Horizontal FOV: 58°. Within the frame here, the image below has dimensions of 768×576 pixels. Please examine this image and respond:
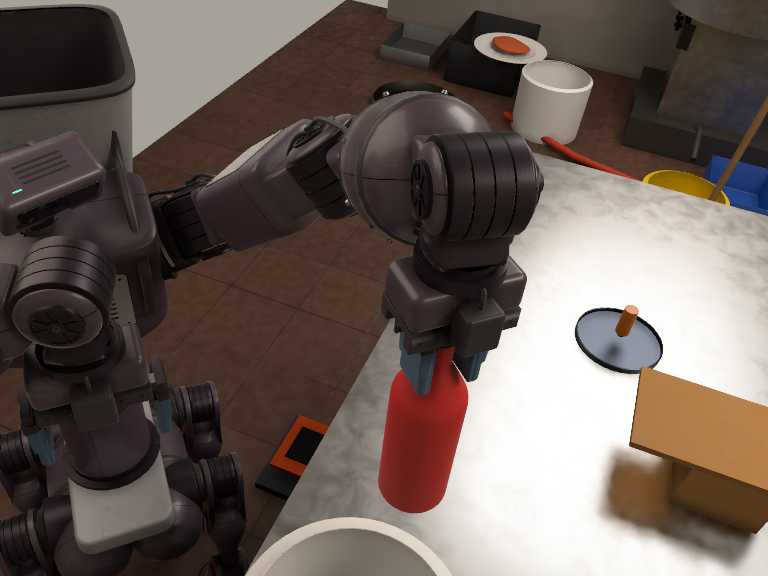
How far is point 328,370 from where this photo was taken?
248.6cm

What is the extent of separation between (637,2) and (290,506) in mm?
4268

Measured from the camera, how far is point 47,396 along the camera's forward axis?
568 mm

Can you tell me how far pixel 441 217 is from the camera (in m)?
0.436

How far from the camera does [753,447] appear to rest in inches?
44.03

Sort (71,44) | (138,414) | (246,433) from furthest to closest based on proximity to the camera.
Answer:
(246,433), (138,414), (71,44)

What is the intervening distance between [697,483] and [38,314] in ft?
3.319

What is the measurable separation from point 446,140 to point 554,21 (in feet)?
15.159

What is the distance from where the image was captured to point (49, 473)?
1.505 meters

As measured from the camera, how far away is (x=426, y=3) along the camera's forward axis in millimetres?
4840

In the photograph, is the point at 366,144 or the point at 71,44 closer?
the point at 366,144

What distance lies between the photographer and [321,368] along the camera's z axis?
98.04 inches

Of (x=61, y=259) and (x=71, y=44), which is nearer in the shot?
(x=61, y=259)

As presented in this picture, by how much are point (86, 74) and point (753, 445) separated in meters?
1.251

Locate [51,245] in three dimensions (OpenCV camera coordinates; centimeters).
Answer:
(-25.4, -3.3, 52.7)

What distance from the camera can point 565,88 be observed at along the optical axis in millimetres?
3988

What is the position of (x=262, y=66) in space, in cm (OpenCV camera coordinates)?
(-75.2, -137.1, 426.3)

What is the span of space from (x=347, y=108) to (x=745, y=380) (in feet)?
9.836

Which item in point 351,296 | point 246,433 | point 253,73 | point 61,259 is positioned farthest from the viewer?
point 253,73

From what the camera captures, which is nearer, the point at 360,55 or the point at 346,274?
the point at 346,274

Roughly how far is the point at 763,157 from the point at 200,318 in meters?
3.029

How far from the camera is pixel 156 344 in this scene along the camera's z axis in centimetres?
250.5

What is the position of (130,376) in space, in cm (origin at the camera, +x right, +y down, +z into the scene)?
(-21.7, 7.6, 59.1)
